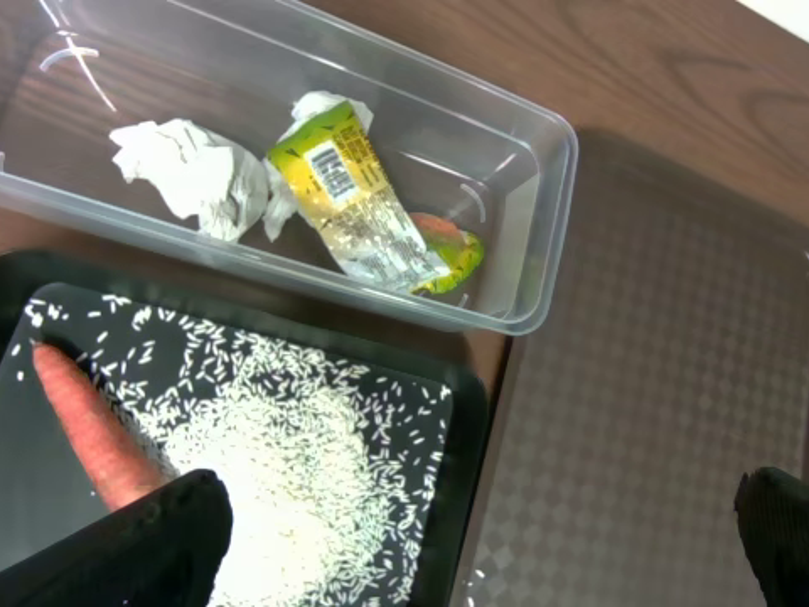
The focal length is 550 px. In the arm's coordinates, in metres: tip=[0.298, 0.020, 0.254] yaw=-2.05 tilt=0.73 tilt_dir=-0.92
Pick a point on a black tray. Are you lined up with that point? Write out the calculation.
Black tray: at (10, 277)
Where the gripper would land if it went straight down: (327, 433)
Gap right in the picture ≈ -0.171 m
Gap up in the picture ≈ 0.081 m
Picture right, in the arm's axes = (cos(yaw), sin(yaw)) = (cos(-2.05), sin(-2.05)) = (-0.461, -0.887)
Picture up, in the arm's axes = (-sin(yaw), cos(yaw)) = (0.887, -0.461)
Move = gap right × picture right + gap up × picture up = -0.171 × (-0.461, -0.887) + 0.081 × (0.887, -0.461) = (0.151, 0.114) m
Target = tip + move = (0.298, 0.020) + (0.151, 0.114) = (0.449, 0.134) m
Length of the move = √(0.151² + 0.114²) = 0.189 m
Lined up (within 0.02 m)? 0.189 ≥ 0.02, so no
